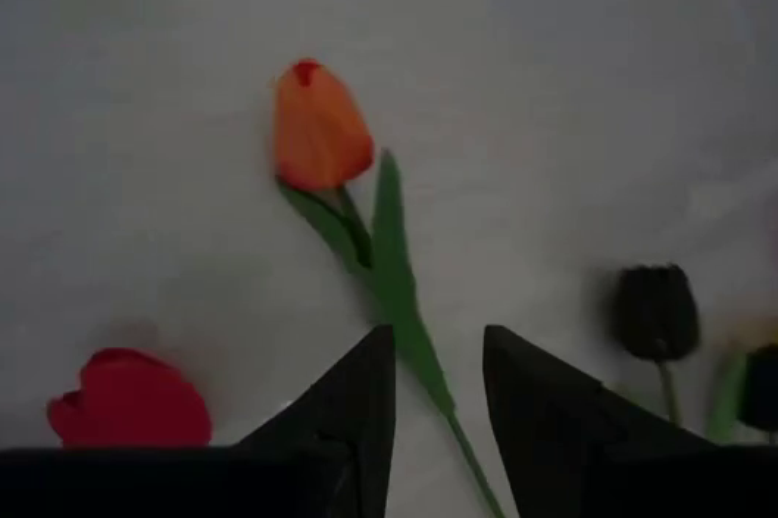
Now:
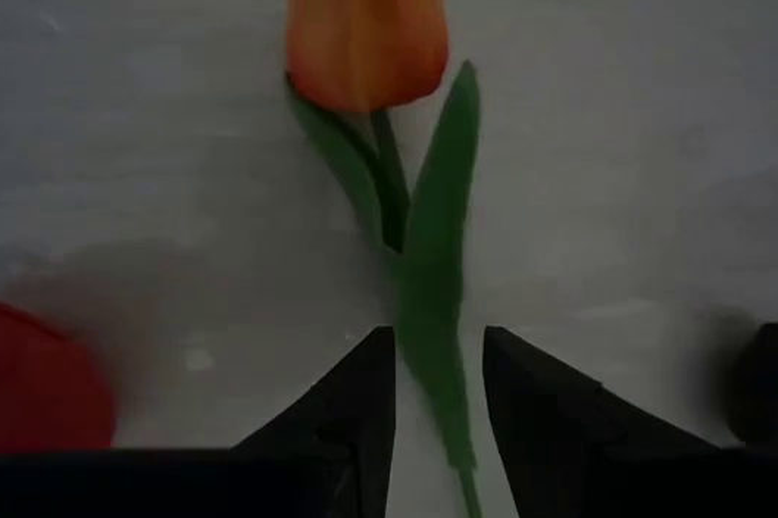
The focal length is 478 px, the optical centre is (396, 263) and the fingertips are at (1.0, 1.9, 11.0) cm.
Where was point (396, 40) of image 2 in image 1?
[343, 145]
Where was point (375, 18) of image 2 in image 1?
[328, 135]
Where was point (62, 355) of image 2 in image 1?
[171, 378]
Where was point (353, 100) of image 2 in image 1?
[323, 180]
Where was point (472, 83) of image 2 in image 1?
[392, 164]
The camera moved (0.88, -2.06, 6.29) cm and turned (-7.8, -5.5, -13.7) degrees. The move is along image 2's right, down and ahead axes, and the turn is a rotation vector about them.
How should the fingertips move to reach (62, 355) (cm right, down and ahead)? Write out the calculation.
In image 1: (171, 378)
Lens distortion: small
Without the rotation = (171, 378) rotated by (7.8, 5.5, 13.7) degrees = (216, 261)
Disparity in x = 216 − 62 = 154 px
Pixels from centre = 216 − 396 = -180 px
Depth = (focal length × move right − pixels from centre × move ahead) / disparity = (478 × 0.88 − (-180) × 6.29) / 154 = (420.64 − (-1132.2)) / 154 = 1552.84 / 154 = 10.1 cm
Right of the camera = (x − centre x) × depth / focal length = (62 − 396) × 10.1 / 478 = -7.1 cm
Down from the camera = (y − centre y) × depth / focal length = (355 − 263) × 10.1 / 478 = 1.9 cm
From the fingertips = (right, down, depth) − fingertips = (-7.1, 1.9, 10.1) − (1.0, 1.9, 11.0) = (-8.1, 0.0, -0.9) cm
Between the fingers? no
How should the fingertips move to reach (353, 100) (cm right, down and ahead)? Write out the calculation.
In image 1: (323, 180)
Lens distortion: small
Without the rotation = (323, 180) rotated by (7.8, 5.5, 13.7) degrees = (397, 102)
Disparity in x = 397 − 353 = 44 px
Pixels from centre = 397 − 396 = 1 px
Depth = (focal length × move right − pixels from centre × move ahead) / disparity = (478 × 0.88 − 1 × 6.29) / 44 = (420.64 − 6.29) / 44 = 414.35 / 44 = 9.4 cm
Right of the camera = (x − centre x) × depth / focal length = (353 − 396) × 9.4 / 478 = -0.8 cm
Down from the camera = (y − centre y) × depth / focal length = (100 − 263) × 9.4 / 478 = -3.2 cm
From the fingertips = (right, down, depth) − fingertips = (-0.8, -3.2, 9.4) − (1.0, 1.9, 11.0) = (-1.8, -5.1, -1.6) cm
Between the fingers? no
